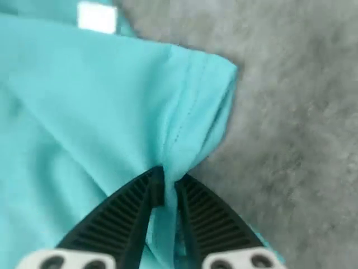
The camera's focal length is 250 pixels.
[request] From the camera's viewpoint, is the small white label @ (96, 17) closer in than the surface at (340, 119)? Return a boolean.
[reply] True
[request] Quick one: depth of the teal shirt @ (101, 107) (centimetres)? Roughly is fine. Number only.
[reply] 12
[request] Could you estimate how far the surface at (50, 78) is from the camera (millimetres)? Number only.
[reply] 114
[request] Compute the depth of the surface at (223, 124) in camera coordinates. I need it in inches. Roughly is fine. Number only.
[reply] 5
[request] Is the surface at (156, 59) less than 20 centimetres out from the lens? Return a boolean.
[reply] True
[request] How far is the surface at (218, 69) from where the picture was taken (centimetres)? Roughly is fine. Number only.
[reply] 11
